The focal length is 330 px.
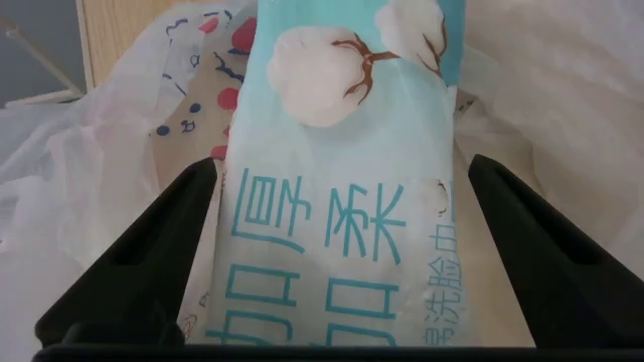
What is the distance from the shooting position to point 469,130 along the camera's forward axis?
0.162 m

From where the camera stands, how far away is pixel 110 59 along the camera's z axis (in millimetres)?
223

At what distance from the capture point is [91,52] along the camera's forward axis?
0.226 metres

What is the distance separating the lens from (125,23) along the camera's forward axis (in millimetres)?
237
